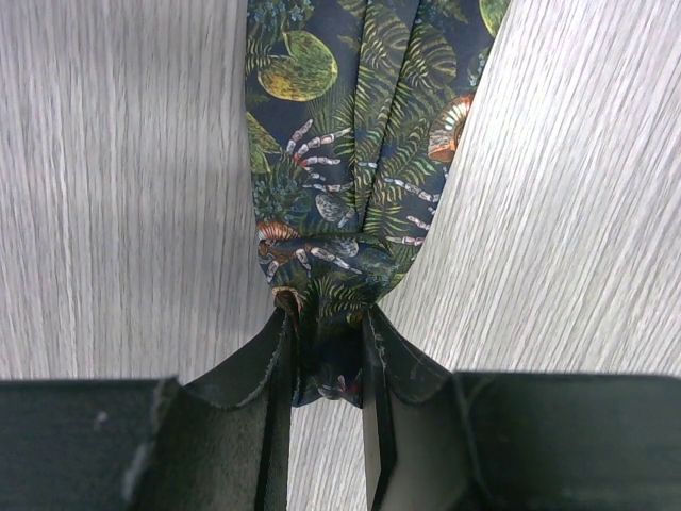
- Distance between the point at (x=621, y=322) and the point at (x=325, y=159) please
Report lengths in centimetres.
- around 13 centimetres
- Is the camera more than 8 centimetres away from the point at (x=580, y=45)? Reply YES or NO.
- YES
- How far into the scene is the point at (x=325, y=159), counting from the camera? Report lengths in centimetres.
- around 12 centimetres
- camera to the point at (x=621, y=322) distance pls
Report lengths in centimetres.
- around 16 centimetres
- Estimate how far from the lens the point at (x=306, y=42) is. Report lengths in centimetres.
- around 11 centimetres
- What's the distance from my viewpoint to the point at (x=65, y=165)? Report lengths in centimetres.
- around 14 centimetres
